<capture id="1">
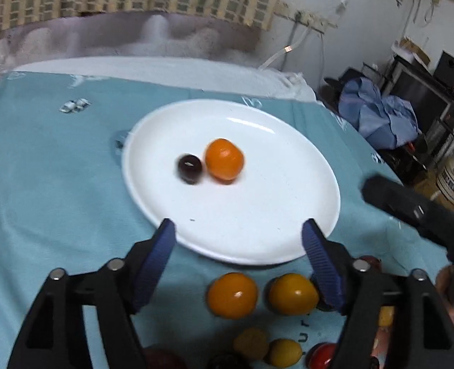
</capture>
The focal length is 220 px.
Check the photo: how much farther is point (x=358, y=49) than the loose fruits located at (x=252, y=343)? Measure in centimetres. 88.9 cm, approximately.
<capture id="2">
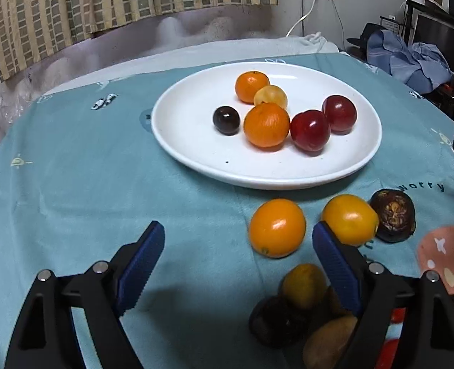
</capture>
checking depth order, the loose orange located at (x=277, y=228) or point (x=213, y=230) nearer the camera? The loose orange located at (x=277, y=228).
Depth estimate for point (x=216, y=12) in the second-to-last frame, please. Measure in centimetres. Roughly 67.9 cm.
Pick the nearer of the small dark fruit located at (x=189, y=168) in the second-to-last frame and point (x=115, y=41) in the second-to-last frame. The small dark fruit located at (x=189, y=168) in the second-to-last frame is closer to the camera.
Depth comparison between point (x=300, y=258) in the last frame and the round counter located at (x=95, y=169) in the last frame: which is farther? My answer is the round counter located at (x=95, y=169) in the last frame.
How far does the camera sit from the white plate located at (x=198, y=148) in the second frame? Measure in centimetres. Roughly 21.2 cm from the viewpoint.
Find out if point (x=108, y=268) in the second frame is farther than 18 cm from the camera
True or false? False.
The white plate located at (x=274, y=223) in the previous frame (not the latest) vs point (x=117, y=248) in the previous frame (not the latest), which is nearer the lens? Closer: point (x=117, y=248) in the previous frame (not the latest)
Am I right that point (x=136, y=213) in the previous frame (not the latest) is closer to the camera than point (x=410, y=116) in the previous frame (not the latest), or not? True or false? True.
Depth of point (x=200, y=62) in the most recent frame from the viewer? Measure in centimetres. It's roughly 41.7 cm from the lens.
